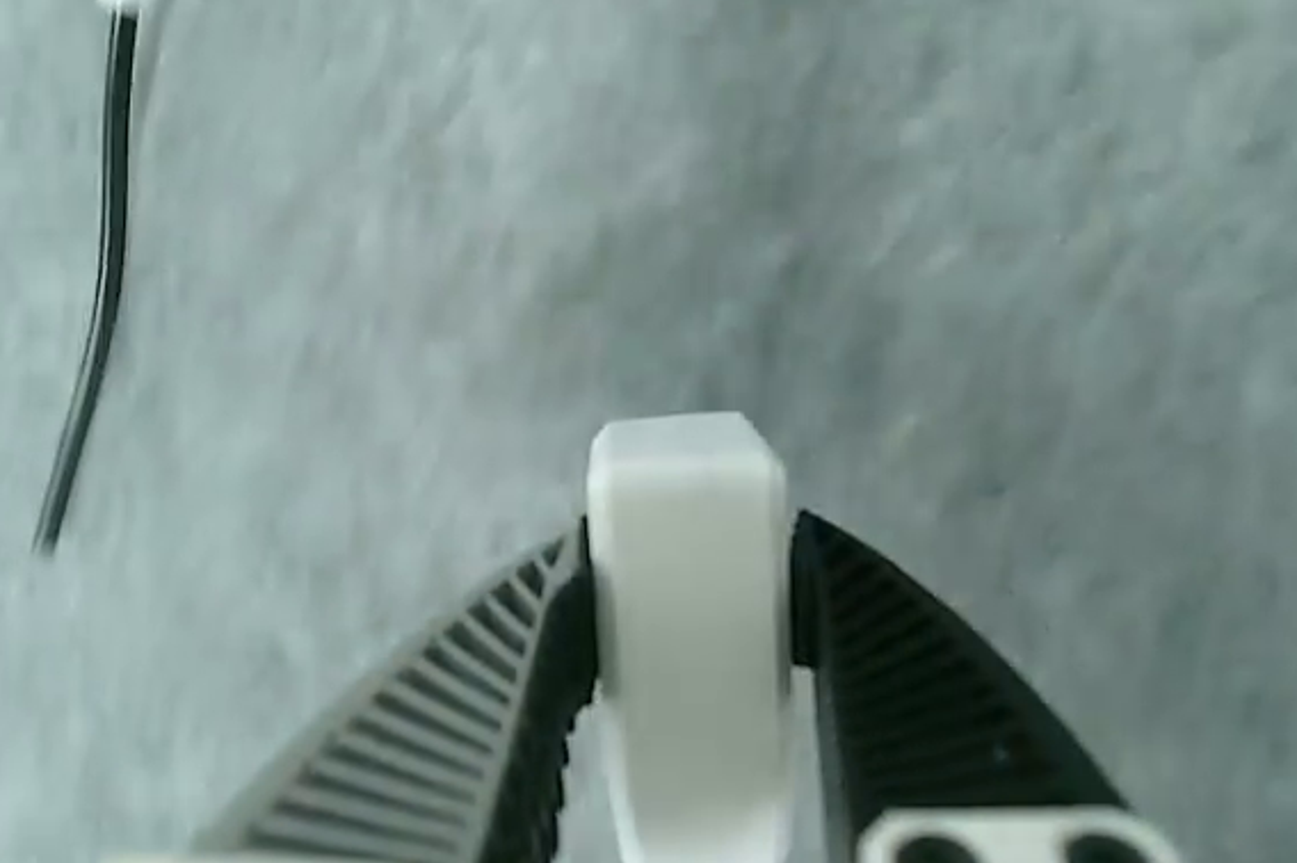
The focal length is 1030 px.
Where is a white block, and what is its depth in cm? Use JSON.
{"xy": [688, 686], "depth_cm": 11.5}
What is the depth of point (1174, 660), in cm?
14.9
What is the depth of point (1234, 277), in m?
0.138
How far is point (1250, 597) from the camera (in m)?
0.145
